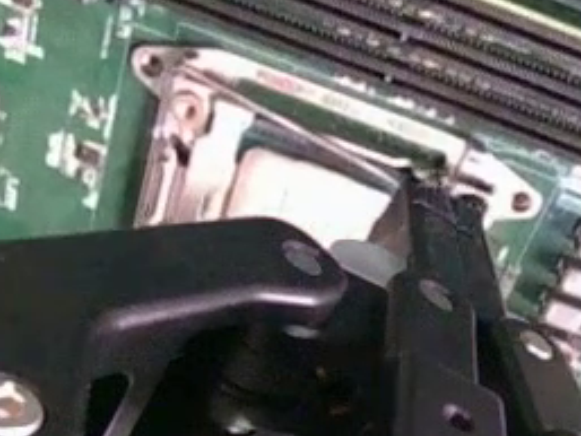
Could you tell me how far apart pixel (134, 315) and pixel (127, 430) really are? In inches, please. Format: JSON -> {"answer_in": 0.7}
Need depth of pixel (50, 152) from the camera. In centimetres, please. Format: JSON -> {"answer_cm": 23.5}
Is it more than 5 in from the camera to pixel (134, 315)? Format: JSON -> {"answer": false}
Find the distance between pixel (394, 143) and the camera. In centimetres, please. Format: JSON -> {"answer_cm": 21.3}
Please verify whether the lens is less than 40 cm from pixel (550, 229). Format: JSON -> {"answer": true}
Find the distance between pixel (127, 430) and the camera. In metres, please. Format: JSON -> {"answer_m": 0.099}
